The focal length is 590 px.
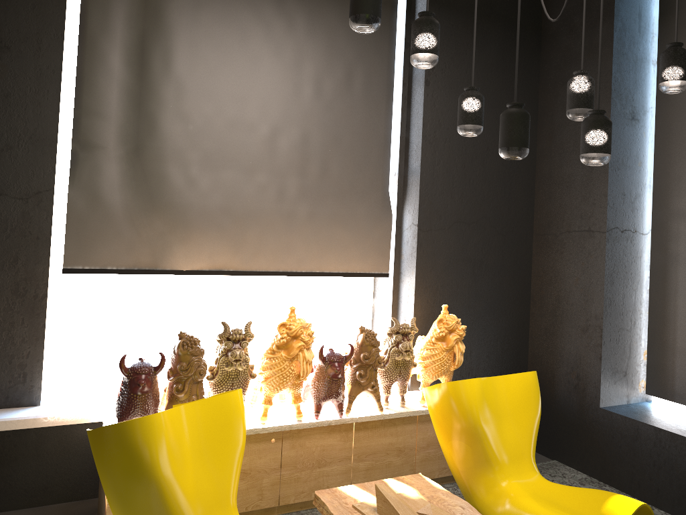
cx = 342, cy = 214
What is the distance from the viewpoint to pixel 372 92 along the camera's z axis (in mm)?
4307

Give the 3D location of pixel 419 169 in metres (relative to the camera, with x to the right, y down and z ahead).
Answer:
(0.55, -0.32, 4.24)

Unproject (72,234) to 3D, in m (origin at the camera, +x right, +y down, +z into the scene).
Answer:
(-1.55, 0.11, 3.39)

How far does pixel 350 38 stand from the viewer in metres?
4.22

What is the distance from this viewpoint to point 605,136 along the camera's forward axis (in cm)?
248

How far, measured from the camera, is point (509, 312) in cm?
460

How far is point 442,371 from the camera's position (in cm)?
375

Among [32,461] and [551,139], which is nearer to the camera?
[32,461]

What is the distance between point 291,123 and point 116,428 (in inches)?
92.4

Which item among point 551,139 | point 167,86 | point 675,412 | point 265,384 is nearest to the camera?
point 265,384

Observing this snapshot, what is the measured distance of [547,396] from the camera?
4.49 metres

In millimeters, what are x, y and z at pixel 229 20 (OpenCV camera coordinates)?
(-731, -1248, 3813)

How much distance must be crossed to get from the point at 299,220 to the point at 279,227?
0.15 metres

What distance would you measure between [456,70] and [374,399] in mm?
2413

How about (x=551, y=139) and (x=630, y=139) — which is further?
(x=551, y=139)

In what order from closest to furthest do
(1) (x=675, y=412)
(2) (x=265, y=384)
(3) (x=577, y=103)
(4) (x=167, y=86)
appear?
(3) (x=577, y=103) → (2) (x=265, y=384) → (4) (x=167, y=86) → (1) (x=675, y=412)

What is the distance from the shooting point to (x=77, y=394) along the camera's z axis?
140 inches

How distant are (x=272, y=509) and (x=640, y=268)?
2.99m

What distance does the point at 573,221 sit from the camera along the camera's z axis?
4376 mm

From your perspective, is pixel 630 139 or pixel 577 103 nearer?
pixel 577 103

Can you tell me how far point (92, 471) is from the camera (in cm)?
344

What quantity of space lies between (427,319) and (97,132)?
2514mm

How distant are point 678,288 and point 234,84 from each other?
10.8 ft
